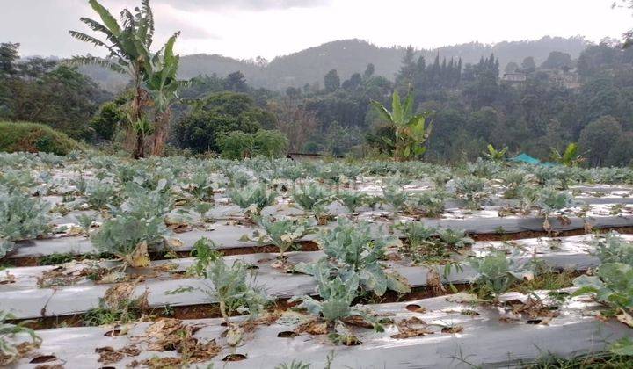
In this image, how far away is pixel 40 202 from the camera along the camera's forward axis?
2984 mm

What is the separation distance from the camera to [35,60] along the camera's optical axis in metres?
36.3

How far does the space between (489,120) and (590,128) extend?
421 inches

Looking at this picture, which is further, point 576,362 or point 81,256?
point 81,256

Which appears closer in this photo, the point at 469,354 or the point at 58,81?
the point at 469,354

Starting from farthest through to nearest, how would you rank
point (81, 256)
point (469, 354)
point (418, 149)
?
1. point (418, 149)
2. point (81, 256)
3. point (469, 354)

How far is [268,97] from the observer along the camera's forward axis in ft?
216

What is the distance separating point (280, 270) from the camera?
238 cm

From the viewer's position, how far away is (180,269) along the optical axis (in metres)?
2.37

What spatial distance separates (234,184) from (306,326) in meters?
3.29

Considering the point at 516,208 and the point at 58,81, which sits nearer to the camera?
the point at 516,208

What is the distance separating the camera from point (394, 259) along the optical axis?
8.64 ft

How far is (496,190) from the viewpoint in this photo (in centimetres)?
548

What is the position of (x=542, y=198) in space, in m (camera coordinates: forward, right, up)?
(3.57, 1.92, -0.12)

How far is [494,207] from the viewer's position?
4199 mm

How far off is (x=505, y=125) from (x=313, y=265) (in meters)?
57.4

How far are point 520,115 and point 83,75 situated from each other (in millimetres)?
52615

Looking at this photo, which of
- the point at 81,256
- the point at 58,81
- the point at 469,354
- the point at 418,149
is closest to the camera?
the point at 469,354

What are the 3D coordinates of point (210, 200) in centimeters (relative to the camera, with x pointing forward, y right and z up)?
(448, -113, -17)

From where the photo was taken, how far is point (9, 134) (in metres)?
16.4

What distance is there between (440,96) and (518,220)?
242 feet

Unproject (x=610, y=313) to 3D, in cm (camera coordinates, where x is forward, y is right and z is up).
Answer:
(184, 129, -56)

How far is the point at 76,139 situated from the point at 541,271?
33818mm
